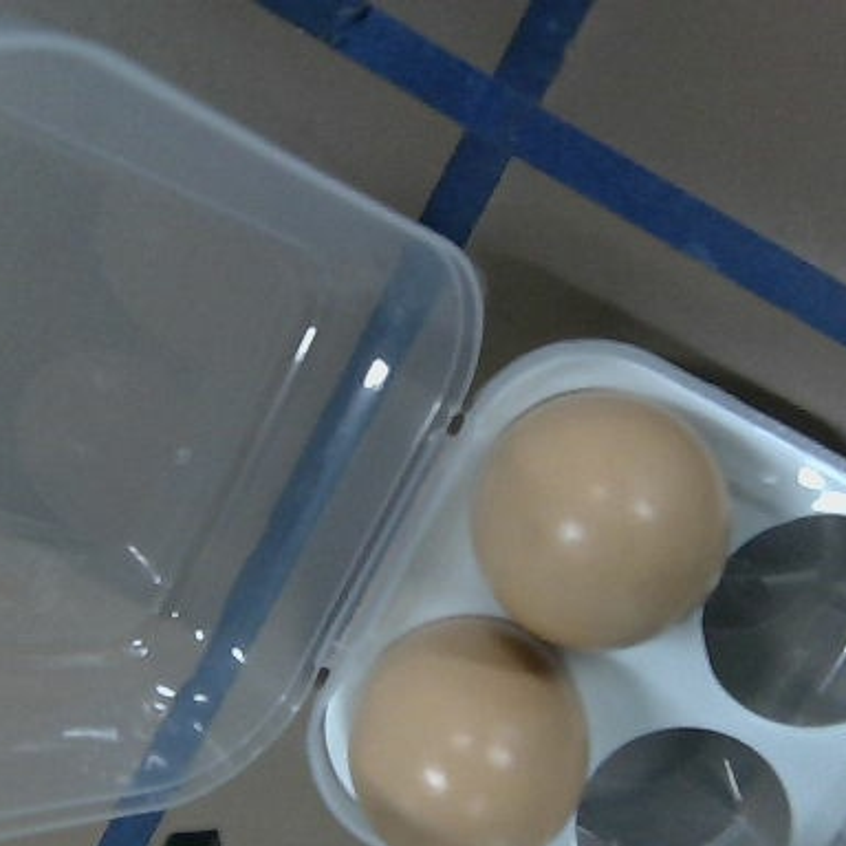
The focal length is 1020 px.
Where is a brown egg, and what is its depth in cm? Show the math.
Position in the image: (470, 739)
Edges: (351, 746), (587, 746)
Size in the image = 587 − 351 = 236 px
Actual size ≈ 3.9 cm
Distance from the camera = focal length × actual size ÷ size in the image = 1020 × 3.9 ÷ 236 = 16.9 cm
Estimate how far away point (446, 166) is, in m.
0.19
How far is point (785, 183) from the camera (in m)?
0.19
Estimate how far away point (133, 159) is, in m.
0.19
